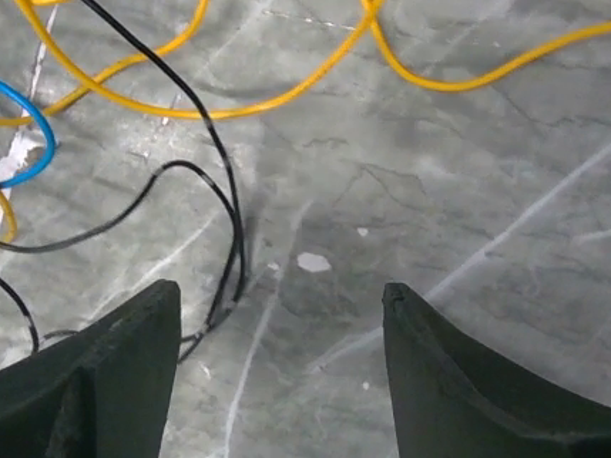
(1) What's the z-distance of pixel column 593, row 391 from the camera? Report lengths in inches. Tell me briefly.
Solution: Along the camera's viewing axis, pixel column 593, row 391 is 6 inches out.
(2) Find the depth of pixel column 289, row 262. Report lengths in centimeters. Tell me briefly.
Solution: Relative to the camera, pixel column 289, row 262 sits at a depth of 16 centimeters.
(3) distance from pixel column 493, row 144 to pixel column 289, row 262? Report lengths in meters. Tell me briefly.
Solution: The Euclidean distance from pixel column 493, row 144 to pixel column 289, row 262 measures 0.06 meters.
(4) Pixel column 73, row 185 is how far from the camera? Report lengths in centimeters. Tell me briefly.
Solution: The estimated depth of pixel column 73, row 185 from the camera is 16 centimeters.
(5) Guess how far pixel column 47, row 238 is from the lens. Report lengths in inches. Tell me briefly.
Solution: The camera sees pixel column 47, row 238 at a depth of 7 inches.
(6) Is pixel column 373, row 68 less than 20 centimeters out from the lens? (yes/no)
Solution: yes
